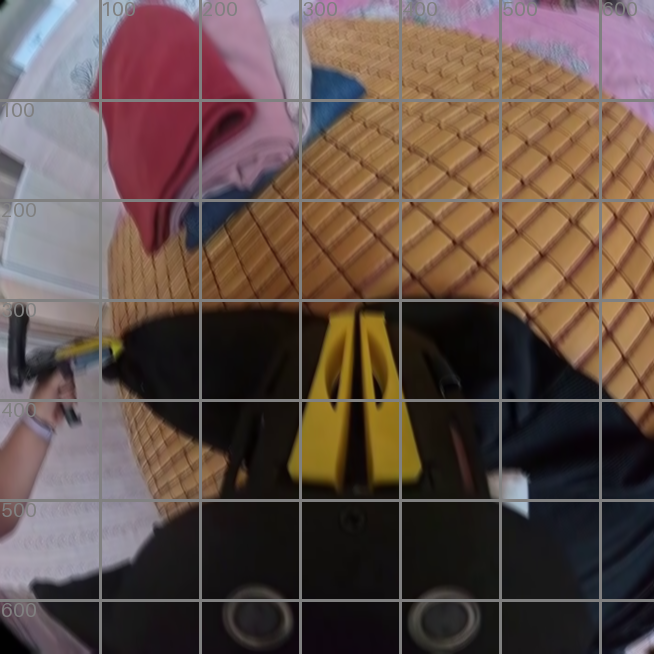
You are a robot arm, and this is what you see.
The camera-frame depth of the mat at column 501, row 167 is 5 inches.
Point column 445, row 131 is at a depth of 6 inches.
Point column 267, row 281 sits 9 inches from the camera.
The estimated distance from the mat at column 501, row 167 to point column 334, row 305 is 6 inches.
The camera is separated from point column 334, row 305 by 7 inches.
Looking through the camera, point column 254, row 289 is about 9 inches away.
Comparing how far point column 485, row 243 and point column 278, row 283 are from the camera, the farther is point column 278, row 283.
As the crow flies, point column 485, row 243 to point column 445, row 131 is 4 inches.
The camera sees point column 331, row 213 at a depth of 8 inches.
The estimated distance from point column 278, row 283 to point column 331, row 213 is 3 inches.
